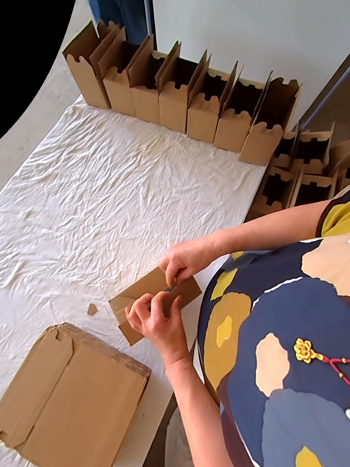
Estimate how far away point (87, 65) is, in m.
0.71
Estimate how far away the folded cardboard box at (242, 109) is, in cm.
73.9
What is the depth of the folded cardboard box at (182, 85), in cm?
74.6
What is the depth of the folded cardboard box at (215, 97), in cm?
74.4
